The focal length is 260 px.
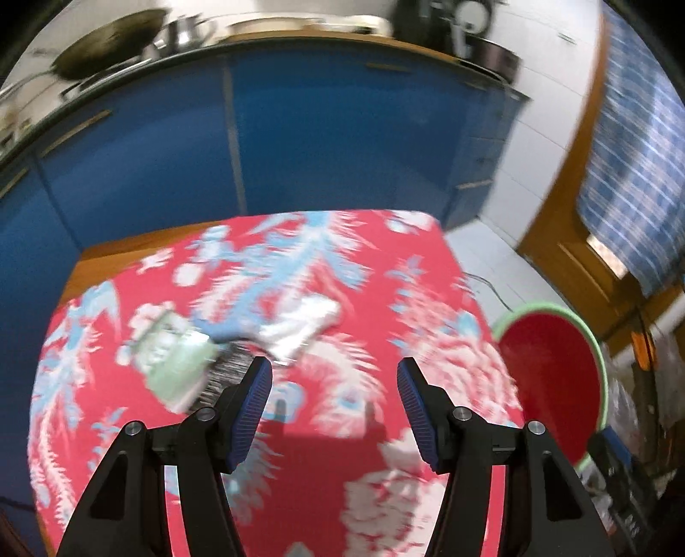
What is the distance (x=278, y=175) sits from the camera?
0.534 metres

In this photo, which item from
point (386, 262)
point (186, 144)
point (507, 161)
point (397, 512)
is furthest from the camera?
point (507, 161)

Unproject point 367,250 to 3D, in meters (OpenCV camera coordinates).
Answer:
(0.035, -0.049, 0.301)

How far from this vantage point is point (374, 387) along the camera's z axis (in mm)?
205

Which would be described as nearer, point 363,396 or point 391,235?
point 363,396

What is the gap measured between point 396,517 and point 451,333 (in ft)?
0.573

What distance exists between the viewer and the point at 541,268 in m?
1.088

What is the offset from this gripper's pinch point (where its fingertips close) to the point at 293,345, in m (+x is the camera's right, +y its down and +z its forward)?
(-0.035, 0.006, 0.075)

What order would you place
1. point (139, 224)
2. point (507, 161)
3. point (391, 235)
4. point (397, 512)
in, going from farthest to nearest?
1. point (507, 161)
2. point (139, 224)
3. point (391, 235)
4. point (397, 512)

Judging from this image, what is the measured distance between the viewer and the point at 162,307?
0.238 meters

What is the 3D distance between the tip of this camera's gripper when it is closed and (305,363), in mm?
92

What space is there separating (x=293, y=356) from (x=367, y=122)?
58.2cm

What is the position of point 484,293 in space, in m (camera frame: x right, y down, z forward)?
(0.626, 0.000, 1.001)

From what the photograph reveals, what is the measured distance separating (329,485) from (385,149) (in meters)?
0.732

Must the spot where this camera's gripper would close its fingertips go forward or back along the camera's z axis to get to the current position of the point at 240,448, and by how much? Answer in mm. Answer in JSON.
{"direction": "back", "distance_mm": 60}

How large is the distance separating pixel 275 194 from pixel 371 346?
0.471 m

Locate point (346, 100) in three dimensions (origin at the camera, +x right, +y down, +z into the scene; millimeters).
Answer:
(20, -423, 468)

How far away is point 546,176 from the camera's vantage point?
2.823ft

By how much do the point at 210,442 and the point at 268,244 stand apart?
260mm

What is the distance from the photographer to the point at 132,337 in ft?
0.699

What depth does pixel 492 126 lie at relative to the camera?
0.785m

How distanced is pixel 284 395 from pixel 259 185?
474mm

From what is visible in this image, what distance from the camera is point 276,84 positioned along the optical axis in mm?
369

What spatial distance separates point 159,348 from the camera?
0.678ft

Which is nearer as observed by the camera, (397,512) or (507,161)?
(397,512)

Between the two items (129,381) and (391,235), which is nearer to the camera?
(129,381)

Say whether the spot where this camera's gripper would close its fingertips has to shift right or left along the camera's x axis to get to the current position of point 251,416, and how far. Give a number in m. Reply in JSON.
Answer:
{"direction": "left", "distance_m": 0.031}
